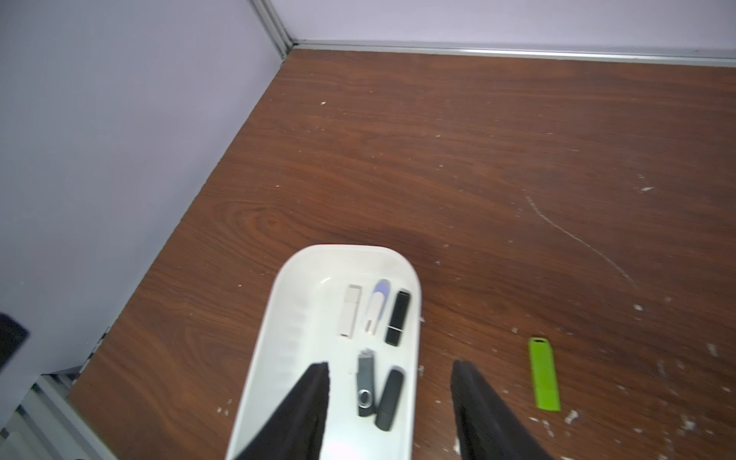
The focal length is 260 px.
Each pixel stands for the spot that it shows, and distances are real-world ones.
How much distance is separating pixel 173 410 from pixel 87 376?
0.586ft

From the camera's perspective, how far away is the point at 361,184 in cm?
41.3

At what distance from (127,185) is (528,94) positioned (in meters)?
0.673

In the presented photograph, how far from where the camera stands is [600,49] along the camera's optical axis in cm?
38.3

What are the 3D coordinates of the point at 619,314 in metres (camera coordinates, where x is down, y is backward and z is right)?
(0.080, -0.266, 0.249)

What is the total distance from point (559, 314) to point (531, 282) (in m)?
0.039

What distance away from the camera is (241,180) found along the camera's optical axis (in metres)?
0.485

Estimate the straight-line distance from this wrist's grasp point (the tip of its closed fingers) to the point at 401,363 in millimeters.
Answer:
214

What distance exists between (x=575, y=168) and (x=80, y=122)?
0.698 m

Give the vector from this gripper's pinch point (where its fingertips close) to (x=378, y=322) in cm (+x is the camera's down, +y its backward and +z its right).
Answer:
(5.2, -21.8, -0.4)

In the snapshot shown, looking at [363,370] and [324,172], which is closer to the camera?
[363,370]

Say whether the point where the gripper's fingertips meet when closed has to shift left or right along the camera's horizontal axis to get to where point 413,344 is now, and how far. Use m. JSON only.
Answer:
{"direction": "right", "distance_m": 0.028}

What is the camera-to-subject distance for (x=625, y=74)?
37.9 cm

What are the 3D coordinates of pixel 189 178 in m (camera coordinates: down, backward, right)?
(-0.098, -0.511, -0.375)

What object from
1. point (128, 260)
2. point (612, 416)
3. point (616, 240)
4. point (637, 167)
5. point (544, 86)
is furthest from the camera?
point (128, 260)

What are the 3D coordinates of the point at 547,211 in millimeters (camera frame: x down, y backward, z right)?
(-23, -326, 215)

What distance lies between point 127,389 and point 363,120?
1.726ft

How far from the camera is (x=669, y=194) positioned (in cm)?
30.1

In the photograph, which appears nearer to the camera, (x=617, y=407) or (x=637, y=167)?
(x=617, y=407)

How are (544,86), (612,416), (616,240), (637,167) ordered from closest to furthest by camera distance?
(612,416), (616,240), (637,167), (544,86)

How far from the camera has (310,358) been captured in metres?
0.316

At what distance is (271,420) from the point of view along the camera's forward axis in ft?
0.211

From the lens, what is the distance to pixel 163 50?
0.441 metres

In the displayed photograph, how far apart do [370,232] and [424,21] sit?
1.184 feet

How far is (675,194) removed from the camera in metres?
0.300

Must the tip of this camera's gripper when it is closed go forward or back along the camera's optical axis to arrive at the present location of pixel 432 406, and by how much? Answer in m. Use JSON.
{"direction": "forward", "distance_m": 0.173}
